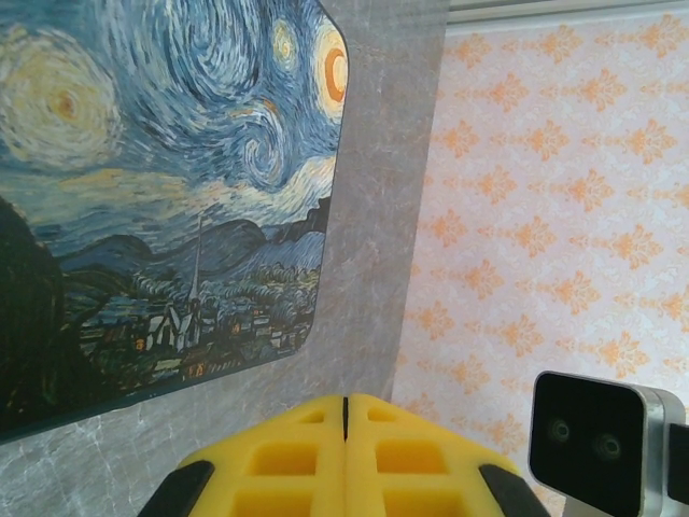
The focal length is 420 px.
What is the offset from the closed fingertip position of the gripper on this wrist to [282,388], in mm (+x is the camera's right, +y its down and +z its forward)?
(-43, 60, 217)

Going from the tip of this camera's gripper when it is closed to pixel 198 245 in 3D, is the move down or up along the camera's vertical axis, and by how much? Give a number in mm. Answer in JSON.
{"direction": "up", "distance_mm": 38}

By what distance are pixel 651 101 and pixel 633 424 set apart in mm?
593

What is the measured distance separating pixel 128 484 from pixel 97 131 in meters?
0.177

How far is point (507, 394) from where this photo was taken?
59.3cm

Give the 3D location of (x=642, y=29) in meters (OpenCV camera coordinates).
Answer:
(0.410, -0.311, 0.568)

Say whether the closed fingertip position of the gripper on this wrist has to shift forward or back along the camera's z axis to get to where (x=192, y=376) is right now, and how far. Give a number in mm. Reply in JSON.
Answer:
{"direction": "forward", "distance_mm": 20}

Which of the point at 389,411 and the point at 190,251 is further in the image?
the point at 190,251

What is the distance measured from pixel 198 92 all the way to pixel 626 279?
61.4cm

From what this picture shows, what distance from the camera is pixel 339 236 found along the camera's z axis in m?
0.368

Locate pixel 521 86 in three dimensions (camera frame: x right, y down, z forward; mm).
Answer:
(271, -257, 625)

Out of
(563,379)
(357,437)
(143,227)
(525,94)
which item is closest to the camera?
(357,437)

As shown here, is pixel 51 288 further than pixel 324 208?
No

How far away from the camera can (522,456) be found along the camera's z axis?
580 mm

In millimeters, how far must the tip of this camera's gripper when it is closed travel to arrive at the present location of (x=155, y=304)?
51

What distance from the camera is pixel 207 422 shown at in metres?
0.237

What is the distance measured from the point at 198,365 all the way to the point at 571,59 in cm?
68.7

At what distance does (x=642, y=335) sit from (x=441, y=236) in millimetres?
290

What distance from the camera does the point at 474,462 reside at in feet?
0.206

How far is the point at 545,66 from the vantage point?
0.613 meters

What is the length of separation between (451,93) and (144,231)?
0.665 metres

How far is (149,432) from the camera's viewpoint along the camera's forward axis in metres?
0.199

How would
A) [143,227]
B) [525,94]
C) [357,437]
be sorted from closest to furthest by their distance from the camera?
1. [357,437]
2. [143,227]
3. [525,94]

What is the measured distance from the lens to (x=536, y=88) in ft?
2.022

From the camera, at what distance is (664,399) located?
0.434ft

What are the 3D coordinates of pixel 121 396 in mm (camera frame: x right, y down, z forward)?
(-48, 30, 93)

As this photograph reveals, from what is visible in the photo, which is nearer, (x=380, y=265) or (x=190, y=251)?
(x=190, y=251)
